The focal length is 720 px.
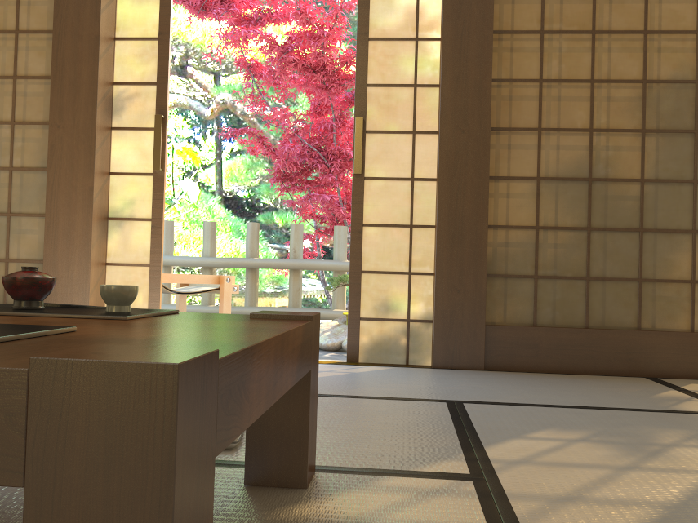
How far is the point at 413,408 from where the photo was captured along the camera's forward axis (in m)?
2.43

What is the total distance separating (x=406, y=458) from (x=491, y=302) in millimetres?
2051

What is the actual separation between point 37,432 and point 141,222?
3.48 meters

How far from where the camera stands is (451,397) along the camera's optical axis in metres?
2.69

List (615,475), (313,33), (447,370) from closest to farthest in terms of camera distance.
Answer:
(615,475) → (447,370) → (313,33)

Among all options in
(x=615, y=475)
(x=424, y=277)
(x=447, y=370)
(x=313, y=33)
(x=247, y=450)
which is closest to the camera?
(x=247, y=450)

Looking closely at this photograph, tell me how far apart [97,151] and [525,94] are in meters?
2.25

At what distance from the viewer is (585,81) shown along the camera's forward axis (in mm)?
3678

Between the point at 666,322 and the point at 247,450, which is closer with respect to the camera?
the point at 247,450

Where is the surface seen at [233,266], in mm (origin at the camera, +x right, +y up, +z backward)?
(-1033, -43, -6433)

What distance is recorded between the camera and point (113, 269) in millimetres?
3962

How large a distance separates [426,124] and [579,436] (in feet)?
7.14

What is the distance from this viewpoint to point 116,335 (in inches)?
37.6

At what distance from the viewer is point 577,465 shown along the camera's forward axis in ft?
5.67

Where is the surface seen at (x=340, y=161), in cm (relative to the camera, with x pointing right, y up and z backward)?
(-8, 93, -675)

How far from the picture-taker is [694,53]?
3647 mm

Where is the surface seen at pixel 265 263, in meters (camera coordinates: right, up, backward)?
(-0.74, -0.02, -6.40)

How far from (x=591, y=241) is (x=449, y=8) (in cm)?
137

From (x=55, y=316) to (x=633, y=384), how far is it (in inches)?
105

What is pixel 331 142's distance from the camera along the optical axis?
23.1 ft

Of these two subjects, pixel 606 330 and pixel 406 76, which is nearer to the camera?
pixel 606 330

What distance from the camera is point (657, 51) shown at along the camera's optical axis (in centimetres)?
366

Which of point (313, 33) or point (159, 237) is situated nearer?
point (159, 237)
